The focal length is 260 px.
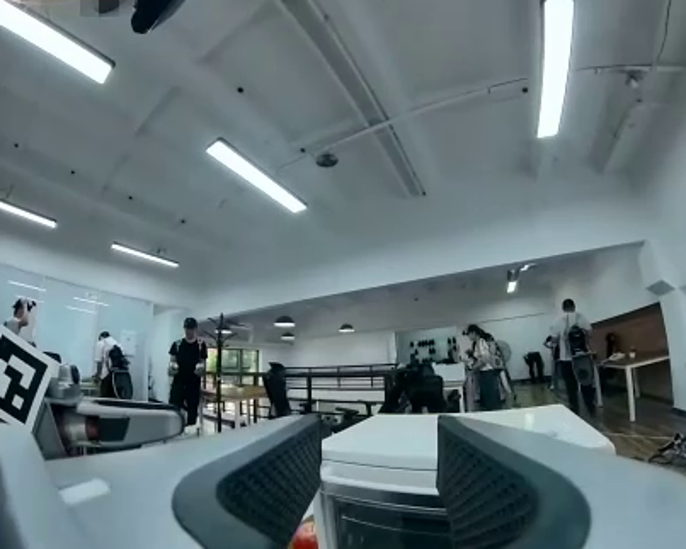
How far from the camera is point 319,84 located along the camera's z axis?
221.2 cm

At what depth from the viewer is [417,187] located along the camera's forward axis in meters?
3.269

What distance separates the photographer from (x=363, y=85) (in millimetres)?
1980

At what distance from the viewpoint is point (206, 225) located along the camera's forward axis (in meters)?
4.545

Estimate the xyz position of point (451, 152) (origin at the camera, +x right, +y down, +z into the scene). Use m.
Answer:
(1.271, -1.509, 2.775)

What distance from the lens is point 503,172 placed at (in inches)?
115.15

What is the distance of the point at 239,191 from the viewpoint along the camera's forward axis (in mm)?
3735

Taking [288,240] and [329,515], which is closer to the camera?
[329,515]

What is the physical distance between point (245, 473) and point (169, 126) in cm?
370.4

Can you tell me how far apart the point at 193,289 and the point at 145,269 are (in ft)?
3.621

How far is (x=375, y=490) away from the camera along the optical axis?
273mm

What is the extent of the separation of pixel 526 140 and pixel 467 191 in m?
1.003

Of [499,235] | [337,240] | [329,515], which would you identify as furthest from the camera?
[337,240]

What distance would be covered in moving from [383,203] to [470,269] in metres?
1.644

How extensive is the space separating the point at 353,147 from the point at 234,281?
11.544 feet

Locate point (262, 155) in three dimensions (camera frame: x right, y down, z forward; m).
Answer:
(-1.034, -1.505, 3.118)

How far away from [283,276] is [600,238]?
14.987 ft

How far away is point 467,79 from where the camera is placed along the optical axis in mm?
1901

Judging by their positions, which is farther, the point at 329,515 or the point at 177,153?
the point at 177,153

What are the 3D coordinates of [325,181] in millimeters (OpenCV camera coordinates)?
(-255, -1310, 3533)

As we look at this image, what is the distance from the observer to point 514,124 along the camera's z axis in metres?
2.217

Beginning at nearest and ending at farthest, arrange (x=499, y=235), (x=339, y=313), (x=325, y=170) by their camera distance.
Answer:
(x=499, y=235) < (x=325, y=170) < (x=339, y=313)

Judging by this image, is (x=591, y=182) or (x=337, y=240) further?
(x=337, y=240)
